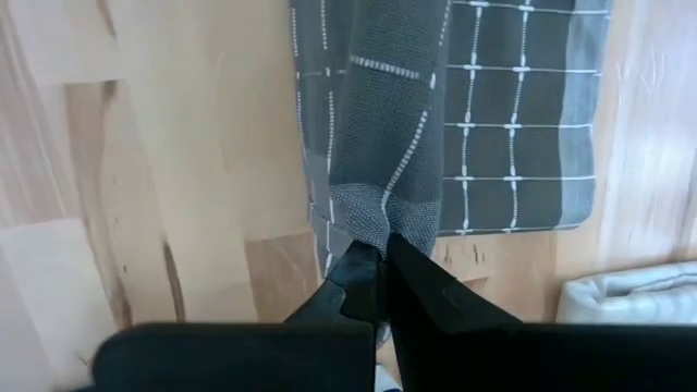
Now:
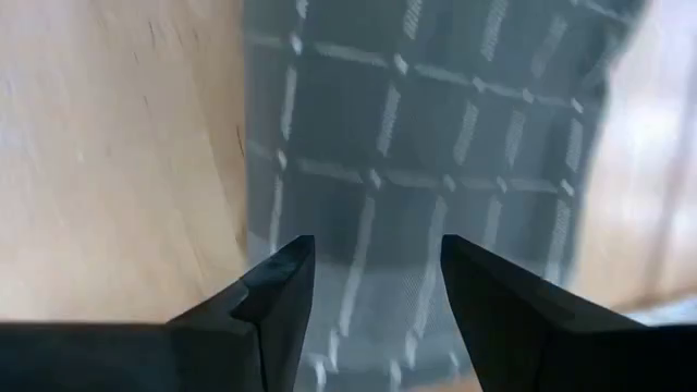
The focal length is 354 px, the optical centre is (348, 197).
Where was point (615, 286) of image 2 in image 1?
[652, 243]
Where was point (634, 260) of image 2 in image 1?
[668, 221]
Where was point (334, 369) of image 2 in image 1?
hidden
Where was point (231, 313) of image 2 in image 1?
on the gripper
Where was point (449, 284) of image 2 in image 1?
on the gripper
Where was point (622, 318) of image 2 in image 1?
on the gripper
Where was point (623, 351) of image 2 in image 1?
on the gripper
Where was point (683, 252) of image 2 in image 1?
out of view
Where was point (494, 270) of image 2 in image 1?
on the gripper
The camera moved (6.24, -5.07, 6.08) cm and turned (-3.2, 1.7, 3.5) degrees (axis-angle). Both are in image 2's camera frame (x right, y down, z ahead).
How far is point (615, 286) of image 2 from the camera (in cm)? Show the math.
Same point in image 1: (652, 243)
Lens distortion: small
Without the rotation = (652, 243) rotated by (3.2, -1.7, -3.5) degrees = (635, 204)
Disparity in y = 204 - 286 = -82 px
Pixels from centre = 204 - 197 = 7 px
Depth = (focal length × move down - pixels from centre × move ahead) / disparity = (354 × (-5.07) - 7 × 6.08) / (-82) = (-1794.78 - 42.56) / (-82) = -1837.34 / (-82) = 22.4 cm
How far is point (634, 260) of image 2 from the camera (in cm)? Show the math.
Same point in image 1: (668, 221)
Lens distortion: small
Without the rotation = (668, 221) rotated by (3.2, -1.7, -3.5) degrees = (649, 182)
Disparity in y = 182 - 260 = -78 px
Pixels from centre = 182 - 197 = -15 px
Depth = (focal length × move down - pixels from centre × move ahead) / disparity = (354 × (-5.07) - (-15) × 6.08) / (-78) = (-1794.78 - (-91.2)) / (-78) = -1703.58 / (-78) = 21.8 cm
